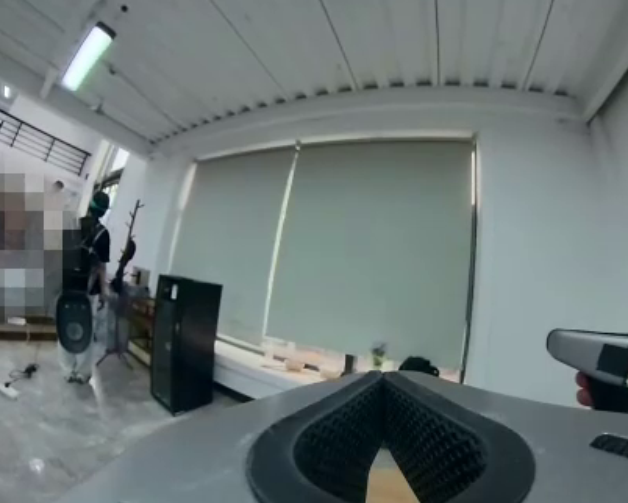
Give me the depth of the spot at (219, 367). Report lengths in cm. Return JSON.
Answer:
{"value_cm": 210}
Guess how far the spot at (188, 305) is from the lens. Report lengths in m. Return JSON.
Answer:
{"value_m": 1.73}
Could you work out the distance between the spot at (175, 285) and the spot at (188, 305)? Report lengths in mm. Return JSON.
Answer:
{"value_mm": 173}
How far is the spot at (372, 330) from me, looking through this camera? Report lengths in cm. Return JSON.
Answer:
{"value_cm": 172}
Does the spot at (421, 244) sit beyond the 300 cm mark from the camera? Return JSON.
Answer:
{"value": false}
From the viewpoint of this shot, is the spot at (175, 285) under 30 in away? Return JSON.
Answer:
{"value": false}
